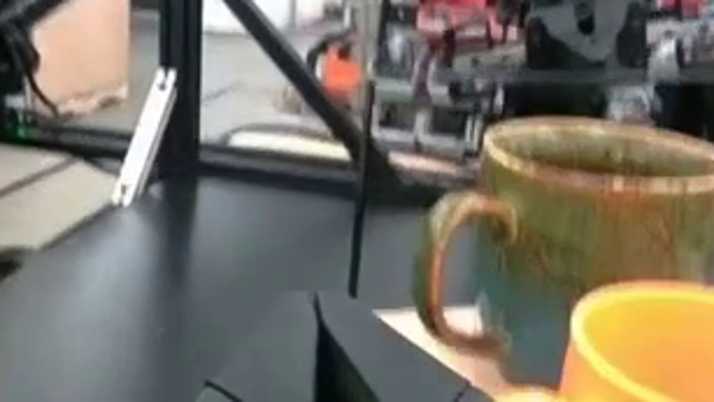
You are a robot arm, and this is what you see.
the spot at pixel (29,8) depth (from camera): 809 mm
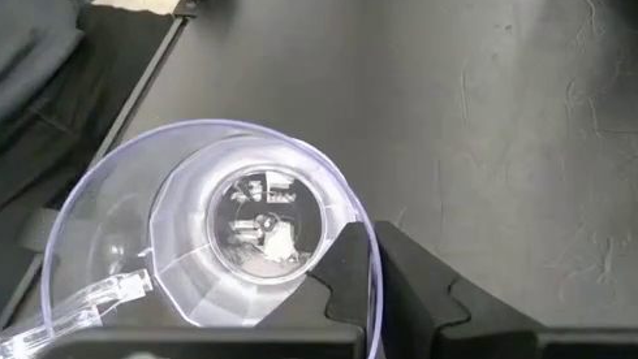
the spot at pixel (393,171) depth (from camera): 232 mm
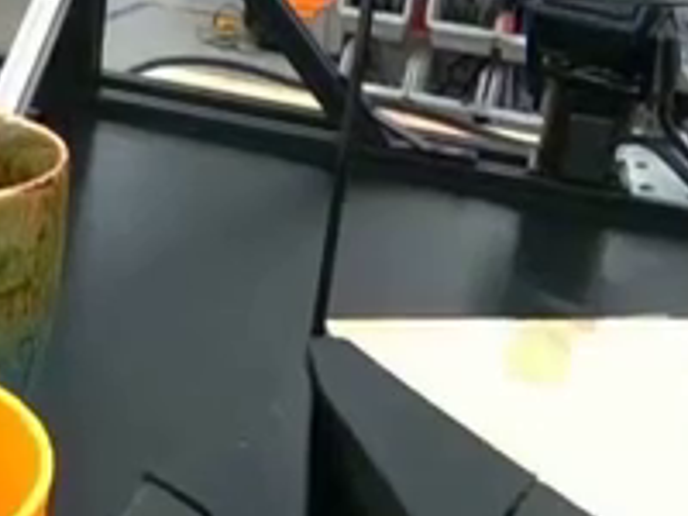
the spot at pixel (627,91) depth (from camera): 741 mm
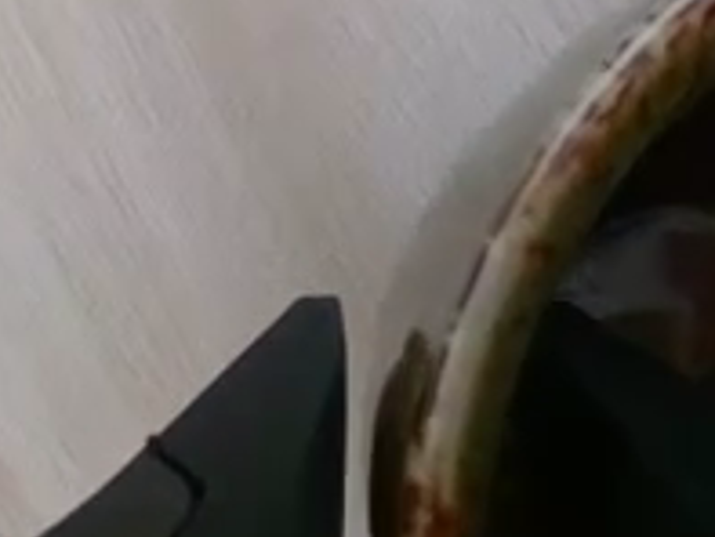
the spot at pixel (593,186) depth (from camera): 77 mm
